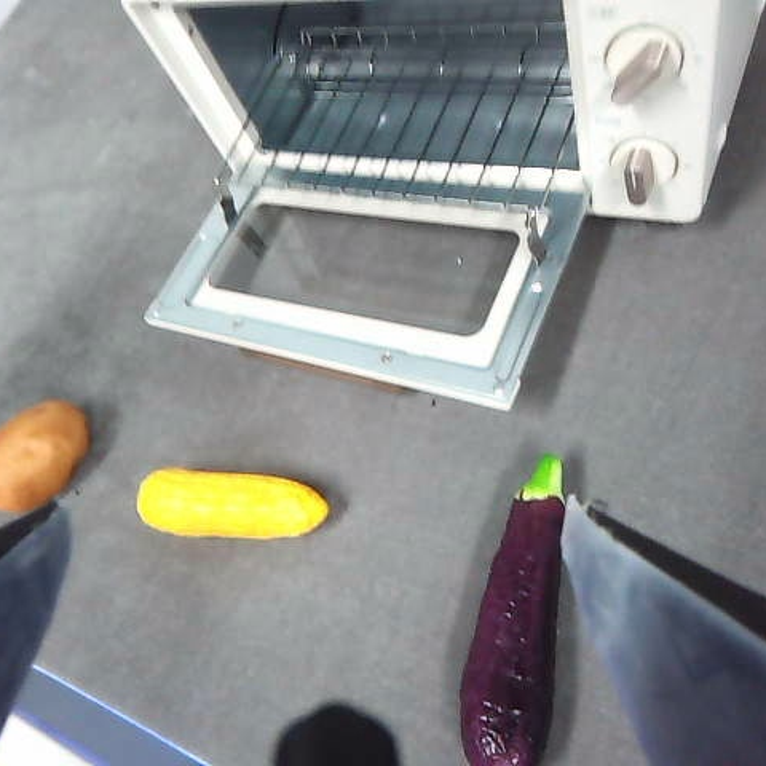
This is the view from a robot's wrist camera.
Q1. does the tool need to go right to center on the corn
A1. no

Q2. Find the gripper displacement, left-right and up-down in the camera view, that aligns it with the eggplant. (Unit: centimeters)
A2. right: 9.3, down: 18.8

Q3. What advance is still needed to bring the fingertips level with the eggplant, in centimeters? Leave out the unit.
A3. 17.1

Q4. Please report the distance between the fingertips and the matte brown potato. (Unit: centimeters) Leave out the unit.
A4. 43.9

